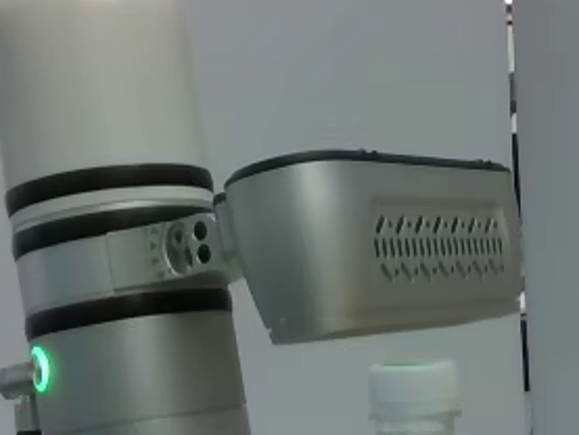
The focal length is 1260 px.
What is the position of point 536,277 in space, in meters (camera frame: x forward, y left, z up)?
(0.903, -0.178, -0.042)

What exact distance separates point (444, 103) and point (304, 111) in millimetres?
107

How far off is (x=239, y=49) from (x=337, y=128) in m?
0.085

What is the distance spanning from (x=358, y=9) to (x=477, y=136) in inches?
4.92

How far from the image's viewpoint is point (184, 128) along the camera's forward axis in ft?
1.175

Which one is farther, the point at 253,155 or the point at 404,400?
the point at 253,155

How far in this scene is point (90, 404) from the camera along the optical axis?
0.335m

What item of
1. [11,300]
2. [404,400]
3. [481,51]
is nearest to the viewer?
[404,400]

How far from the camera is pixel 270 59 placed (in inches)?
34.08

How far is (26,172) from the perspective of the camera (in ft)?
1.140

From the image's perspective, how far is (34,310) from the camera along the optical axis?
34.8 cm

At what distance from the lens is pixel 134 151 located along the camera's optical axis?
34.4 cm

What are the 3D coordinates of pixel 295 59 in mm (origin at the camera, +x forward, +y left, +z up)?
(872, -5, 107)

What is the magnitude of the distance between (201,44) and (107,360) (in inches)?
21.14

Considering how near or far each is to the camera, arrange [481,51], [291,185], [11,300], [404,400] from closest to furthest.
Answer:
[291,185]
[404,400]
[11,300]
[481,51]

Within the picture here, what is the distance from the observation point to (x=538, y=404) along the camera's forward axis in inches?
35.64

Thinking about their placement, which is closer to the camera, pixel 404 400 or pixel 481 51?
pixel 404 400

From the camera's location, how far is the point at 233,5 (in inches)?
33.84

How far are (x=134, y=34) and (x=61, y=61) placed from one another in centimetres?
2.1

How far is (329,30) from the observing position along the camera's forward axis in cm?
88.1

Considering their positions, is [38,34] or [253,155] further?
[253,155]

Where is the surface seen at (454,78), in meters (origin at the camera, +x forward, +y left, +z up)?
(0.913, -0.118, 0.100)

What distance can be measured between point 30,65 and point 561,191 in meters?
0.583
